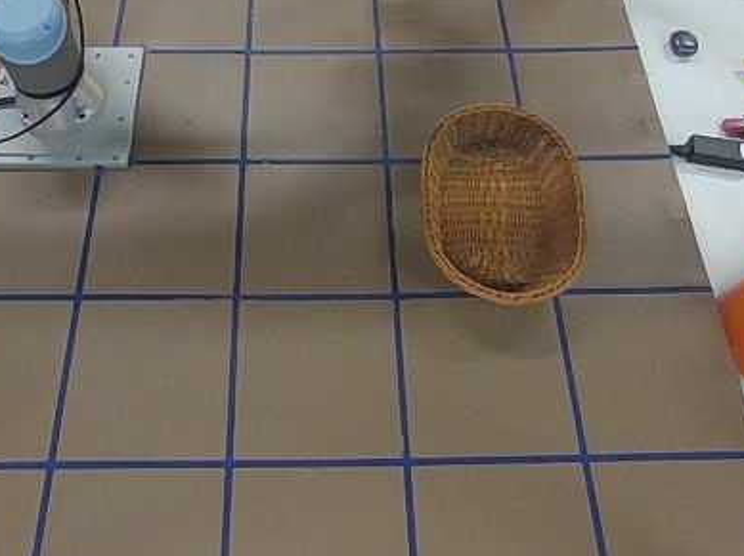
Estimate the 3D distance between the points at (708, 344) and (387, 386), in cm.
47.0
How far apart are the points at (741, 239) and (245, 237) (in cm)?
83.0
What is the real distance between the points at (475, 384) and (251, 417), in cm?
31.7
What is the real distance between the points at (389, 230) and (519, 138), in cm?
27.0
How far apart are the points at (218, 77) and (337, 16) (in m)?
0.263
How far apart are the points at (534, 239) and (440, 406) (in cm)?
29.8
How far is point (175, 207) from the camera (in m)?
1.143
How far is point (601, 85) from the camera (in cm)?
125.3
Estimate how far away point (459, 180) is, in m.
1.139
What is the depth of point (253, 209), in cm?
113.7
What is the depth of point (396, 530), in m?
0.904
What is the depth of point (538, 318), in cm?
103.9
